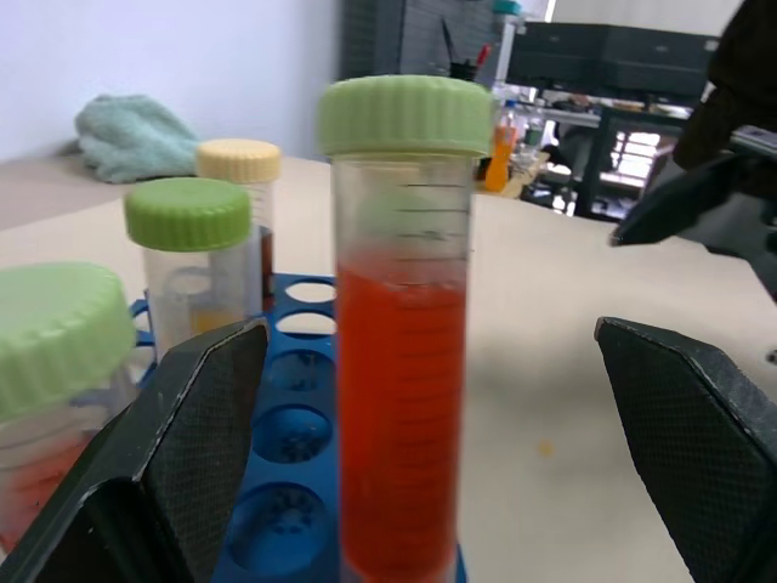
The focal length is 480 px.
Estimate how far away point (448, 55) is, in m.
1.178
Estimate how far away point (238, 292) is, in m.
0.160
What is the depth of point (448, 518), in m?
0.111
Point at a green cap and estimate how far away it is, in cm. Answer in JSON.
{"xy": [182, 215], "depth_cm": 13.3}
